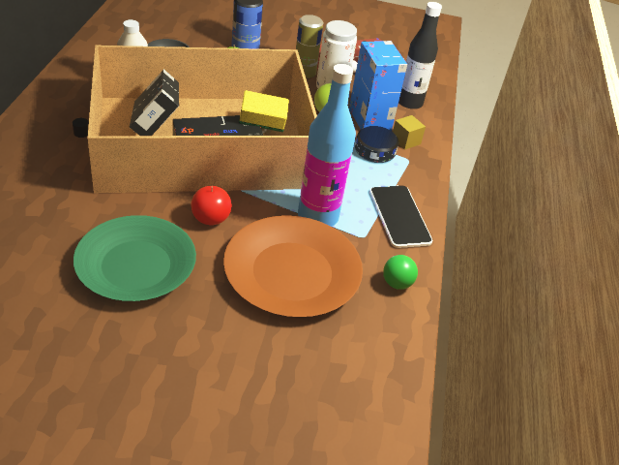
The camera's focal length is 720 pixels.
How far from the camera would you say the phone at (400,216) is in m? Number only.
1.32
In terms of distance from the camera, does the spot at pixel (415,394) exceed the cap at (80,127)? Reply YES or NO.
NO
Check which of the spot at pixel (343,6) and the can at (376,144) is farther from the camera.
spot at pixel (343,6)
distance from camera to the spot at pixel (271,55) in m? Number only.
1.48
The spot at pixel (467,161) vs the spot at pixel (363,125): is the first one nearer the camera? Reply YES or NO.
NO
Give the depth of the spot at pixel (521,312) relative to the camera. Answer in m. Number only.
1.31
